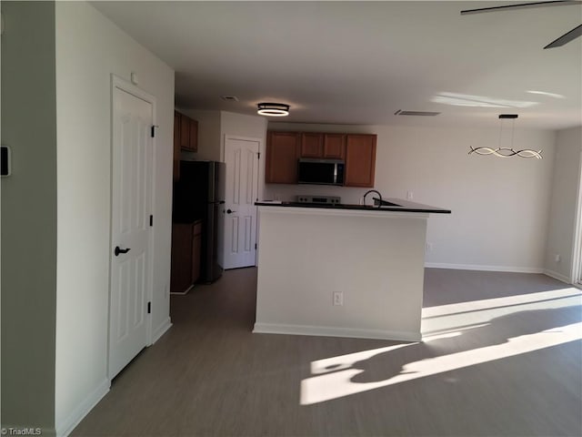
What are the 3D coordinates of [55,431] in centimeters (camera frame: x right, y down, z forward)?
(-119, 108, 204)

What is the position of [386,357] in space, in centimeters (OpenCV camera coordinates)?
(78, 113, 329)

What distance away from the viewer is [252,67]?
3342 millimetres

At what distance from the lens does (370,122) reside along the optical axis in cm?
627

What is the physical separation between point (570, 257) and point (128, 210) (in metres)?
6.22

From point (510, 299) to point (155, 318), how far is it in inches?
169

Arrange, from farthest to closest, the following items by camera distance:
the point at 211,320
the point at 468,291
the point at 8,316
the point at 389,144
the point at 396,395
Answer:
the point at 389,144
the point at 468,291
the point at 211,320
the point at 396,395
the point at 8,316

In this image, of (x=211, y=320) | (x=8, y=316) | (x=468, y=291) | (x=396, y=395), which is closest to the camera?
(x=8, y=316)

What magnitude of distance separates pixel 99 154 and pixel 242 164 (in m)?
3.80

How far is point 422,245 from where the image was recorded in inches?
142

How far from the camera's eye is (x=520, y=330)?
402 centimetres

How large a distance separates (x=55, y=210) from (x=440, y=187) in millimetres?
5953

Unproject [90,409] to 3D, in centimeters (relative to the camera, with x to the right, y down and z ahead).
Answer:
(-117, 111, 236)

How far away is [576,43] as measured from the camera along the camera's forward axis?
249 centimetres

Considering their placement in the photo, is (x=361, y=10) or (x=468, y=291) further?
(x=468, y=291)

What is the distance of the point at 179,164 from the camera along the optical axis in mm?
5141

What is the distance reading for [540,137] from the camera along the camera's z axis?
6473 millimetres

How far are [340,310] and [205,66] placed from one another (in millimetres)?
2436

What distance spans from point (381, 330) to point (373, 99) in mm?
2461

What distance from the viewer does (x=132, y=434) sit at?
7.07 feet

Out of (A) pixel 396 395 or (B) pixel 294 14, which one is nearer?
(B) pixel 294 14

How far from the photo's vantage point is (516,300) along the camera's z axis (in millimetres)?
5043

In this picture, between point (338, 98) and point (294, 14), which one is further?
point (338, 98)
